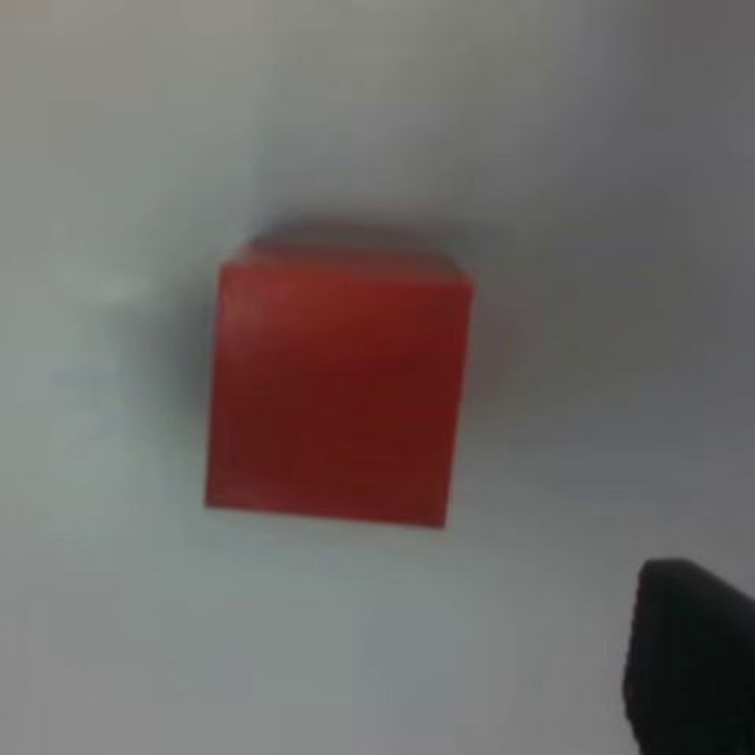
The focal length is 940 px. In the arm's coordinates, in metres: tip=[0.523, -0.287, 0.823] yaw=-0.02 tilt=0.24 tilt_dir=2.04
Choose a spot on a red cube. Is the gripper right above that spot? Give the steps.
Red cube: pixel (332, 395)
Spot straight below the gripper: (301, 528)
Error right in the image ≈ 0.005 m
Error up in the image ≈ 0.022 m
Image right, in the arm's axes = (cos(yaw), sin(yaw)) = (cos(-0.02), sin(-0.02)) = (1.000, -0.020)
Image up, in the arm's axes = (-sin(yaw), cos(yaw)) = (0.020, 1.000)
Move = error right × image right + error up × image up = 0.005 × (1.000, -0.020) + 0.022 × (0.020, 1.000) = (0.005, 0.022) m
Target = tip + move = (0.523, -0.287) + (0.005, 0.022) = (0.528, -0.265) m
Length of the move = √(0.005² + 0.022²) = 0.023 m
Lined up (within 0.02 m)? 0.023 ≥ 0.02, so no
